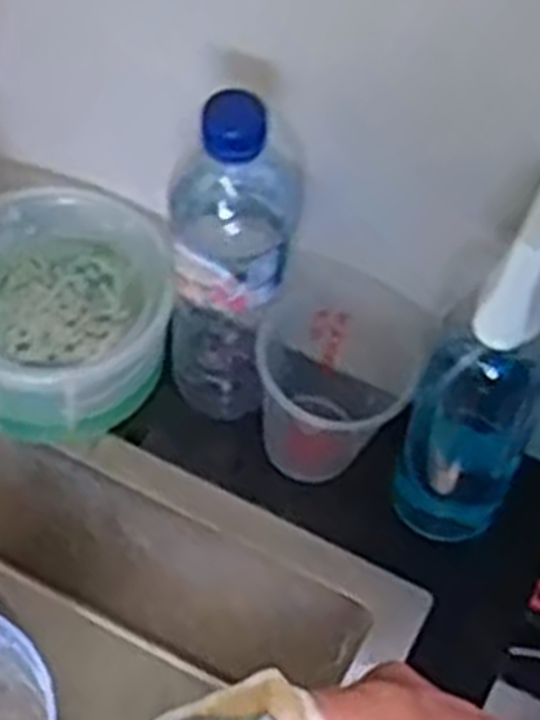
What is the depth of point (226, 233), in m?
0.626
